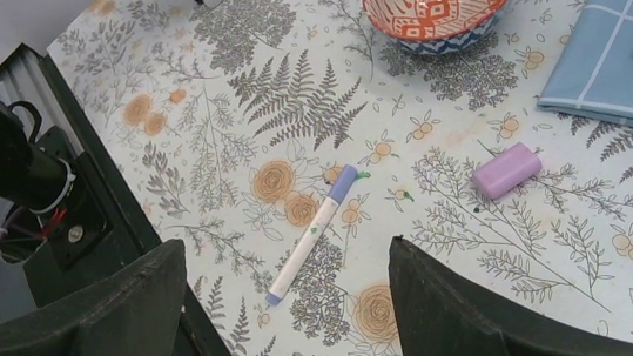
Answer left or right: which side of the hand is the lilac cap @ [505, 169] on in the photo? Right
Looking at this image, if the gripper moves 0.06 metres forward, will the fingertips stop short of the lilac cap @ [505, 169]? Yes
